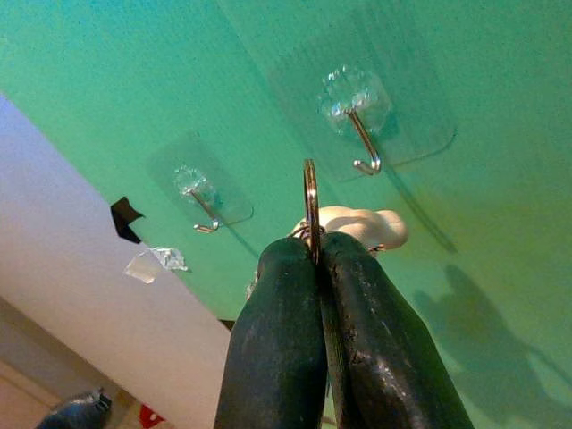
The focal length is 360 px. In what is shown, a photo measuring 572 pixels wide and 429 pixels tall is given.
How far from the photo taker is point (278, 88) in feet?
0.445

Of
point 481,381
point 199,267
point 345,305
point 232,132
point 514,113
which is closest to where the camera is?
point 345,305

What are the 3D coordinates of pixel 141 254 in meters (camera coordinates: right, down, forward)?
(-0.117, 0.036, 0.293)

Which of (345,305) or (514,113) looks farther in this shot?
(514,113)

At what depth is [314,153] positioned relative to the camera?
14.8 centimetres

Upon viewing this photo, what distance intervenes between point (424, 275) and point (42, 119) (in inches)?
9.22

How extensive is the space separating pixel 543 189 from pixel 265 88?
10.2 centimetres

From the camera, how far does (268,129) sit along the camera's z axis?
0.150 meters

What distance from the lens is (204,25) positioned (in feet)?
0.432

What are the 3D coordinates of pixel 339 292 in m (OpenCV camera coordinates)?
(0.011, 0.017, 0.072)

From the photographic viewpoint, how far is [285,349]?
0.058 m

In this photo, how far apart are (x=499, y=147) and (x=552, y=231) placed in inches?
1.52

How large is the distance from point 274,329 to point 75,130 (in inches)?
8.10

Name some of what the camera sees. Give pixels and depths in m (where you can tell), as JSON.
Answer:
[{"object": "key ring", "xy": [308, 201]}, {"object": "white charm", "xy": [357, 228], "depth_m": 0.132}]

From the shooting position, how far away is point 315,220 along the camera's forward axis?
0.328 feet

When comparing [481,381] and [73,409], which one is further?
[481,381]

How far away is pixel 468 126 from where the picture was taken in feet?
0.380

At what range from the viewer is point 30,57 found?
185 millimetres
